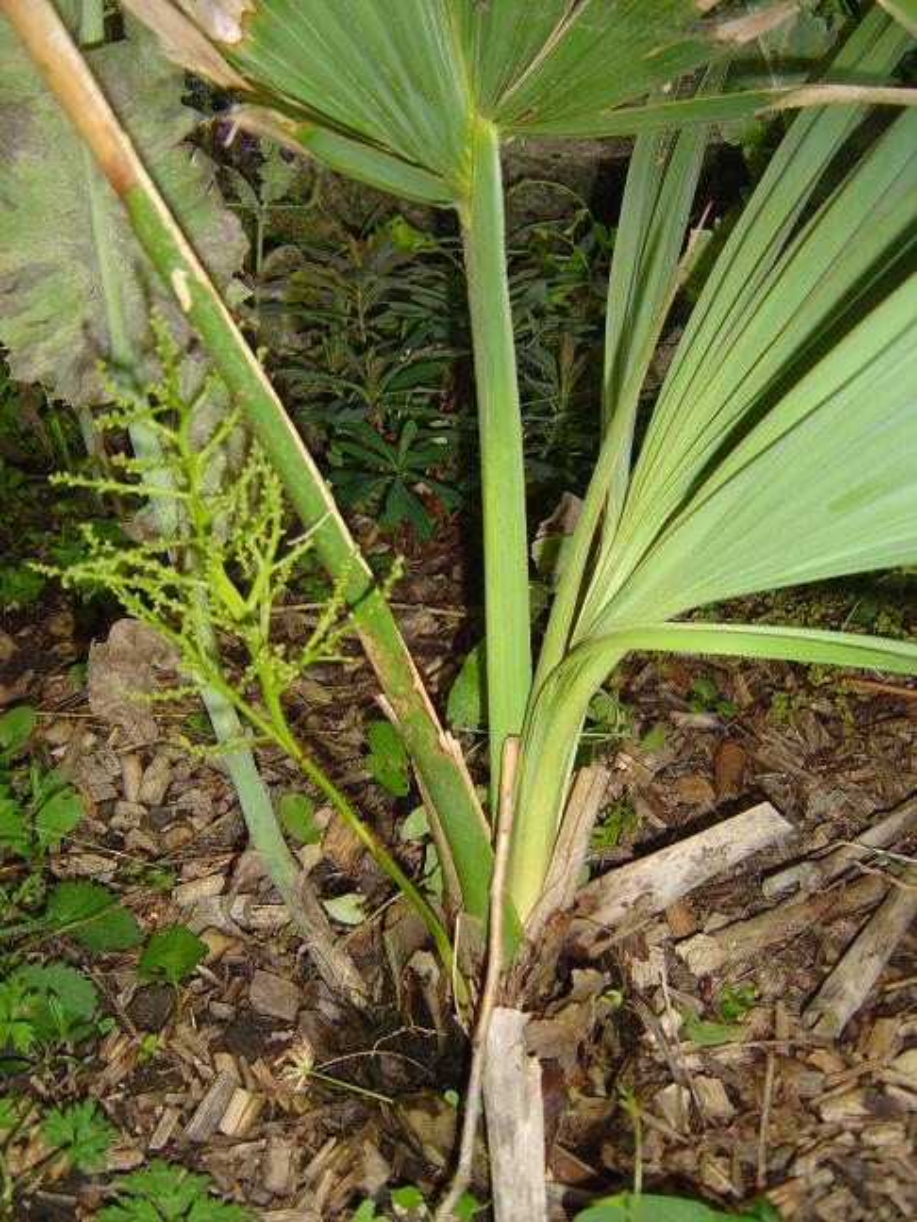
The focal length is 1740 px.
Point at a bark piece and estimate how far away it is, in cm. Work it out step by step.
Pixel: (670, 874)
Edges: (574, 928), (782, 815)
Apparent size = √((782 - 574)² + (928 - 815)²) = 237 px
Physical size ≈ 11.1 cm
Distance = focal length × physical size / apparent size = 1740 × 11.1 / 237 = 81.5 cm
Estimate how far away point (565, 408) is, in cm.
111.6
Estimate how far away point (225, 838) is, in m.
0.923
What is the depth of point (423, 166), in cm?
66.6
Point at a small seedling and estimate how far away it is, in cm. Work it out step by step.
Pixel: (172, 958)
Edges: (176, 1021), (180, 924)
Apparent size = √((180 - 176)² + (1021 - 924)²) = 97 px
Physical size ≈ 4.6 cm
Distance = focal length × physical size / apparent size = 1740 × 4.6 / 97 = 82.5 cm
